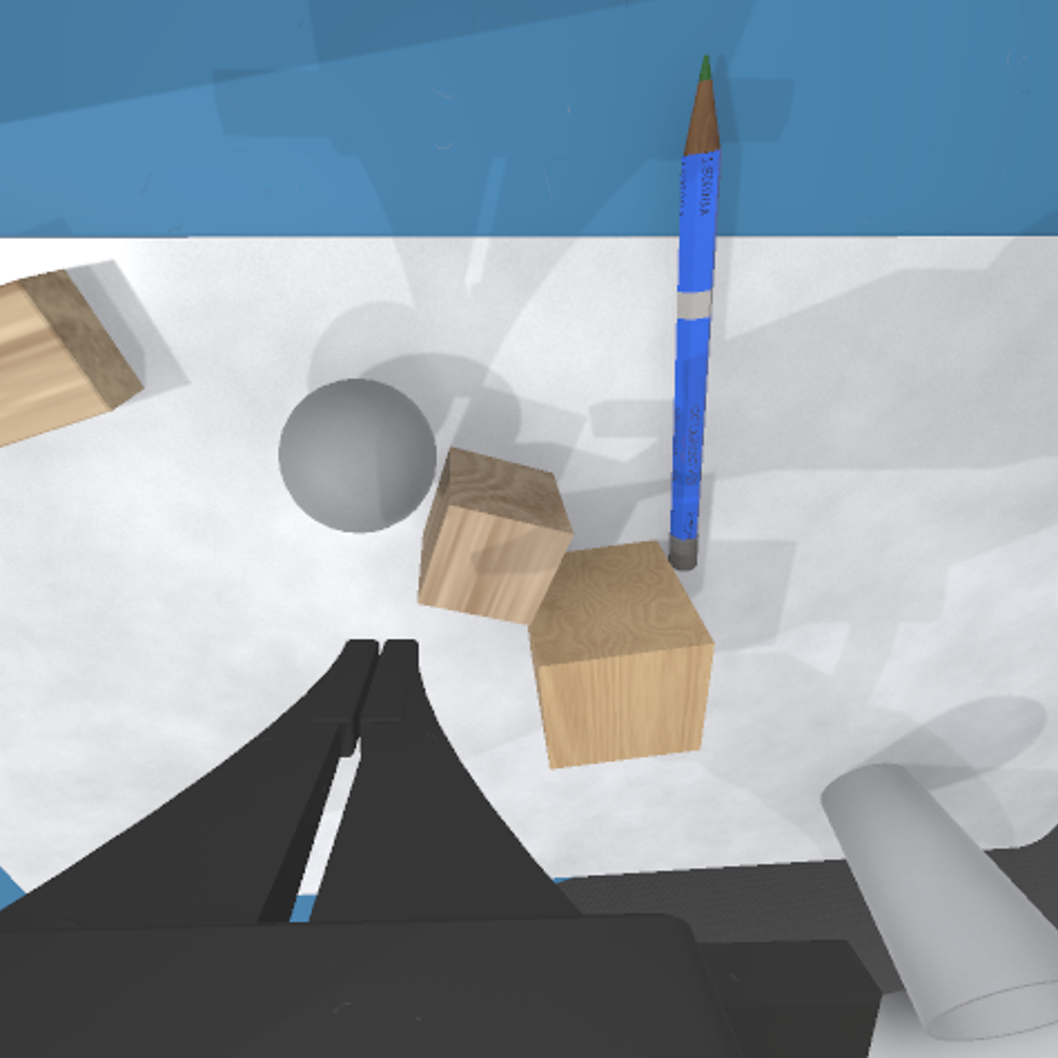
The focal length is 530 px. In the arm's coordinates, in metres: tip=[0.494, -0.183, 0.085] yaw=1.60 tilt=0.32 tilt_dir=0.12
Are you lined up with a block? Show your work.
Block: pixel (493, 537)
Where the gripper would land: (405, 499)
Error right in the image ≈ 0.028 m
Error up in the image ≈ 0.009 m (measured parallel to the ground, though from here the point appears below the landing spot)
Image right, in the arm's axes = (cos(yaw), sin(yaw)) = (cos(1.60), sin(1.60)) = (-0.029, 1.000)
Image up, in the arm's axes = (-sin(yaw), cos(yaw)) = (-1.000, -0.029)
Move = error right × image right + error up × image up = 0.028 × (-0.029, 1.000) + 0.009 × (-1.000, -0.029) = (-0.010, 0.028) m
Target = tip + move = (0.494, -0.183) + (-0.010, 0.028) = (0.484, -0.155) m
Length of the move = √((-0.010)² + 0.028²) = 0.030 m
Lined up (within 0.02 m)? 0.030 ≥ 0.02, so no
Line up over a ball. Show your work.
Ball: pixel (357, 455)
Where the gripper would land: (405, 499)
Error right in the image ≈ -0.006 m
Error up in the image ≈ 0.037 m
Image right, in the arm's axes = (cos(yaw), sin(yaw)) = (cos(1.60), sin(1.60)) = (-0.029, 1.000)
Image up, in the arm's axes = (-sin(yaw), cos(yaw)) = (-1.000, -0.029)
Move = error right × image right + error up × image up = -0.006 × (-0.029, 1.000) + 0.037 × (-1.000, -0.029) = (-0.037, -0.007) m
Target = tip + move = (0.494, -0.183) + (-0.037, -0.007) = (0.457, -0.190) m
Length of the move = √((-0.037)² + (-0.007)²) = 0.038 m
Lined up already (within 0.02 m)? 0.038 ≥ 0.02, so no
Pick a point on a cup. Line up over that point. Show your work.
Cup: pixel (952, 914)
Where the gripper would land: (405, 499)
Error right in the image ≈ 0.225 m
Error up in the image ≈ -0.165 m
Image right, in the arm's axes = (cos(yaw), sin(yaw)) = (cos(1.60), sin(1.60)) = (-0.029, 1.000)
Image up, in the arm's axes = (-sin(yaw), cos(yaw)) = (-1.000, -0.029)
Move = error right × image right + error up × image up = 0.225 × (-0.029, 1.000) + (-0.165) × (-1.000, -0.029) = (0.158, 0.230) m
Target = tip + move = (0.494, -0.183) + (0.158, 0.230) = (0.652, 0.047) m
Length of the move = √(0.158² + 0.230²) = 0.279 m
Lined up already (within 0.02 m)? 0.279 ≥ 0.02, so no
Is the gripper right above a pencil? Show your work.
Pencil: pixel (693, 317)
Where the gripper would land: (405, 499)
Error right in the image ≈ 0.084 m
Error up in the image ≈ 0.064 m
Image right, in the arm's axes = (cos(yaw), sin(yaw)) = (cos(1.60), sin(1.60)) = (-0.029, 1.000)
Image up, in the arm's axes = (-sin(yaw), cos(yaw)) = (-1.000, -0.029)
Move = error right × image right + error up × image up = 0.084 × (-0.029, 1.000) + 0.064 × (-1.000, -0.029) = (-0.066, 0.082) m
Target = tip + move = (0.494, -0.183) + (-0.066, 0.082) = (0.428, -0.101) m
Length of the move = √((-0.066)² + 0.082²) = 0.105 m
Lined up (within 0.02 m)? 0.105 ≥ 0.02, so no
